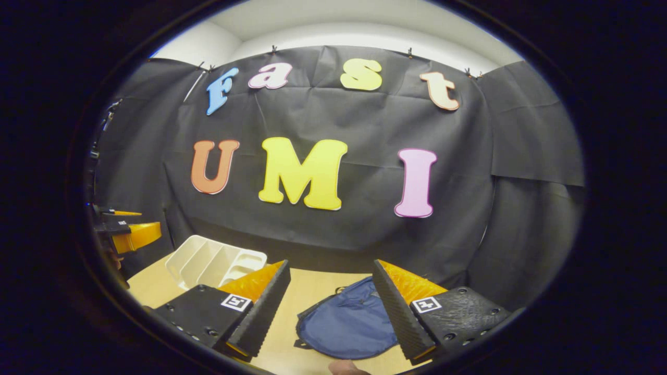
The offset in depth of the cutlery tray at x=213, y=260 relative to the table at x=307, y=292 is -0.131 m.
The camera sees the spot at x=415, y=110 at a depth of 0.524 m.
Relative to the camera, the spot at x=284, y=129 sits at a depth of 0.589 m.
